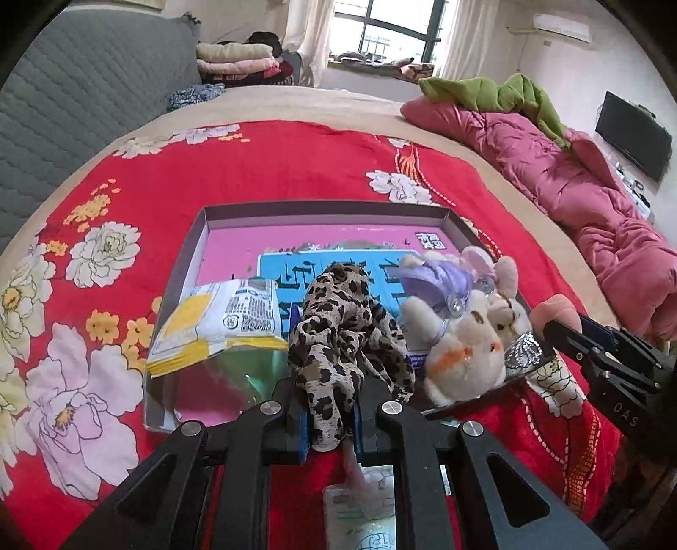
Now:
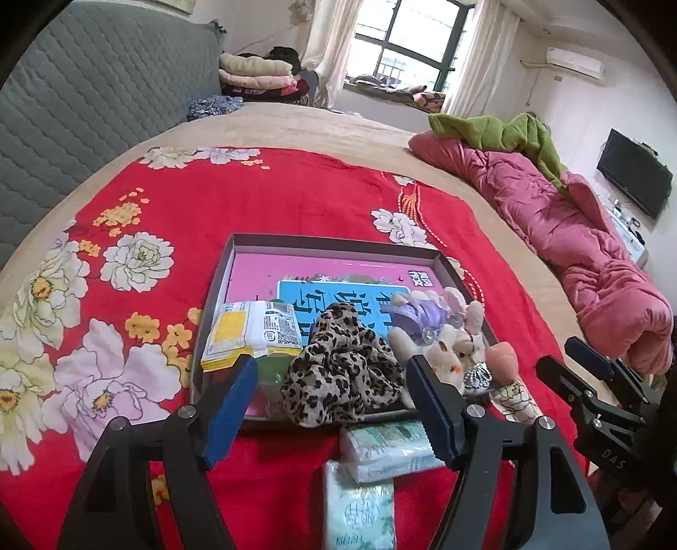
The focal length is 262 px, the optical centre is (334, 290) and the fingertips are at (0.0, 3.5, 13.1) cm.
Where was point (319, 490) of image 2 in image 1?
[319, 526]
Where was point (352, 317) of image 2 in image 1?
[360, 282]
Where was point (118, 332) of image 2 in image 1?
[81, 335]
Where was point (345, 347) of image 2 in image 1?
[352, 322]
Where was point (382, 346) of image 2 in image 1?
[394, 325]
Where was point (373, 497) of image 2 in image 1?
[391, 530]
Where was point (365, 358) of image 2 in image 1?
[365, 342]
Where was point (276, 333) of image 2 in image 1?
[241, 317]
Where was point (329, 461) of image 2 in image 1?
[329, 486]
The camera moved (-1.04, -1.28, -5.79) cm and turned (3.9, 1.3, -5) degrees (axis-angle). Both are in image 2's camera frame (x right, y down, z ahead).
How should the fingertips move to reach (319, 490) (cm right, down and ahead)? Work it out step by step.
In image 1: (319, 526)
Lens distortion: too large to triangulate
Depth ≈ 15.6 cm
Right of the camera ≈ -1.1 cm
Down from the camera ≈ 15.3 cm
Offset = (right, down, depth) - fingertips = (-1.1, 15.3, 15.6) - (0.0, 3.5, 13.1) = (-1.1, 11.8, 2.5) cm
Is that point where the fingertips would close? no
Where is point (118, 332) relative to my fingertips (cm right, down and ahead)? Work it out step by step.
In image 1: (81, 335)
Lens distortion: too large to triangulate
Depth ≈ 19.4 cm
Right of the camera ≈ -21.7 cm
Down from the camera ≈ 4.2 cm
Offset = (right, down, depth) - fingertips = (-21.7, 4.2, 19.4) - (0.0, 3.5, 13.1) = (-21.7, 0.7, 6.3) cm
Is that point where the fingertips would close? no
